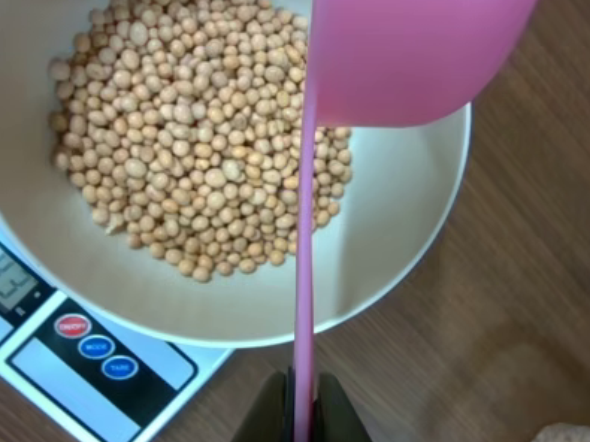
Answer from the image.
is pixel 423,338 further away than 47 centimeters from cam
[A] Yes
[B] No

[B]

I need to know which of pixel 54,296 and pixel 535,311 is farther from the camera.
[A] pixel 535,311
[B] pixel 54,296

[A]

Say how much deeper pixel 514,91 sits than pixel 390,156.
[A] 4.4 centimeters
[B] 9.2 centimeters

[B]

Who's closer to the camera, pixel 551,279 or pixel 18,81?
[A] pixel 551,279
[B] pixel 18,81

[B]

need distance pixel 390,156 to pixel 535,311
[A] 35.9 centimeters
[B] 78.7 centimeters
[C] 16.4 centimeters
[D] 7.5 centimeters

[C]

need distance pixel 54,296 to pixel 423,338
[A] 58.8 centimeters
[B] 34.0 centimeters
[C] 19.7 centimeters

[C]

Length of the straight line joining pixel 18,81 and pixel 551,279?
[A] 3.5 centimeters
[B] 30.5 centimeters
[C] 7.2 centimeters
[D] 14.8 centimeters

[B]

